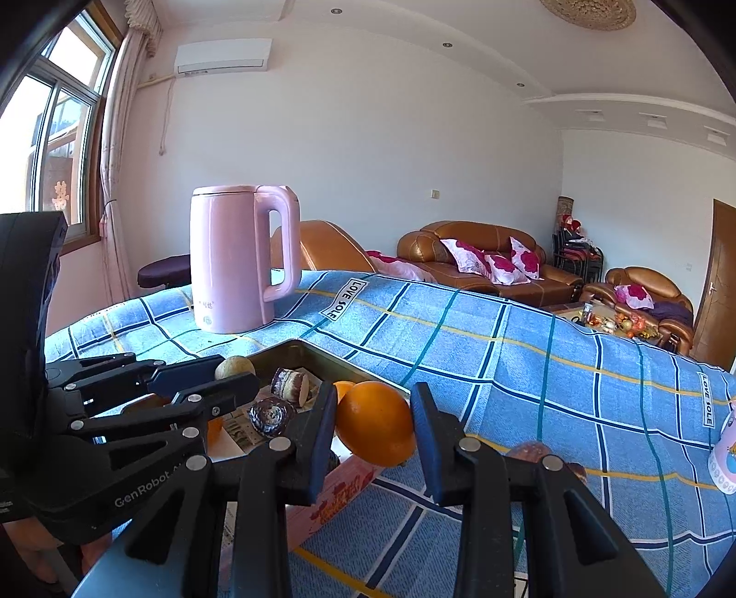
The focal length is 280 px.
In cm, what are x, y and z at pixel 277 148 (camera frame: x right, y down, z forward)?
(-74.1, -133.3, 186.1)

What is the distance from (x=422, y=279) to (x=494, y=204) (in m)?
2.151

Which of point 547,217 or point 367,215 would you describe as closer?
point 367,215

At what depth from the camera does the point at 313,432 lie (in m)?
0.085

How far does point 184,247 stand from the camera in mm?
1816

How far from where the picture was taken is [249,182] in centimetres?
187.4

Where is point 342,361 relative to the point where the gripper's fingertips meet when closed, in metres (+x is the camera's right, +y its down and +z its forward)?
(-0.027, 0.004, 0.125)

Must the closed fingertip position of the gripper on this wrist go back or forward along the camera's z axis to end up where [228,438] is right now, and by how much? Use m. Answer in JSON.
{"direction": "forward", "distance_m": 0.072}

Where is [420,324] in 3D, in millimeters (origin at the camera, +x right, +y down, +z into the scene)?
(68, 11, 384)

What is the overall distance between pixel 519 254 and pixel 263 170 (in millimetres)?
2582

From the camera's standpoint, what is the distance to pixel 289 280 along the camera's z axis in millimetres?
385

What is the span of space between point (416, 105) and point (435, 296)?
105.60 inches

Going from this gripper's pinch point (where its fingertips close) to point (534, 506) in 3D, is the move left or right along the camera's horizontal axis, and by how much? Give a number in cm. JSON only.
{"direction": "right", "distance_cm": 4.3}

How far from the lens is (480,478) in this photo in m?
0.060

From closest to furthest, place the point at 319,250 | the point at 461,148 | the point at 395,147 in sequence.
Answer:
the point at 319,250, the point at 395,147, the point at 461,148

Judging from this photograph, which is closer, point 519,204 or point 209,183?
point 209,183

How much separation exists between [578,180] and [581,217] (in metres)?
0.595

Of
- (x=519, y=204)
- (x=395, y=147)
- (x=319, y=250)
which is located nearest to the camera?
(x=319, y=250)

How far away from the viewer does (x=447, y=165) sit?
2.520 m

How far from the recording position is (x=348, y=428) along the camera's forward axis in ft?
0.363

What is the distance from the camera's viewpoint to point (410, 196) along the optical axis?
2485 millimetres

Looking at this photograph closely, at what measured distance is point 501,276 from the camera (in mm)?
2252

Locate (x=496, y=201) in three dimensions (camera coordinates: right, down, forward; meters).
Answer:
(1.476, -1.367, 2.913)

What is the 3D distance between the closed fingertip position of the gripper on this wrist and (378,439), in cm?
2.7

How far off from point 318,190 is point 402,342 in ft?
6.969

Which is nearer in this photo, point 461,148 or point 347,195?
point 347,195

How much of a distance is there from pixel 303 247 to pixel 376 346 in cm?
93.9
